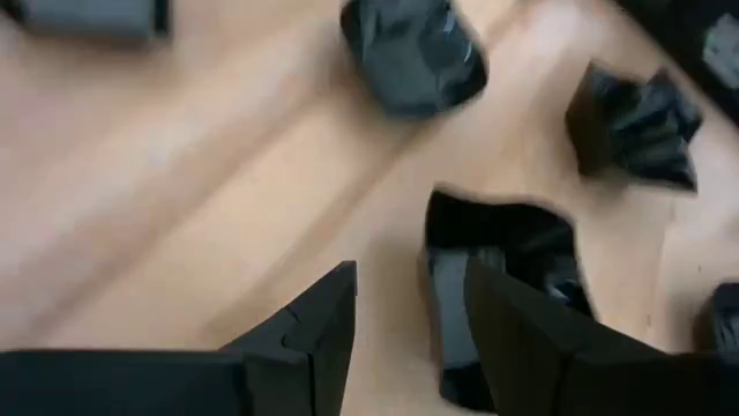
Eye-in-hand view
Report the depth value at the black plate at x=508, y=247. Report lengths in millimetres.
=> 163
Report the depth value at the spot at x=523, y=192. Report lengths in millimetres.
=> 225
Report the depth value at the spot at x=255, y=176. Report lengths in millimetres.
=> 159
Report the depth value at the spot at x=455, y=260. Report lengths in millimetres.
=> 152
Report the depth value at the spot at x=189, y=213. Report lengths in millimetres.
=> 143
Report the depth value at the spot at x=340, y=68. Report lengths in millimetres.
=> 198
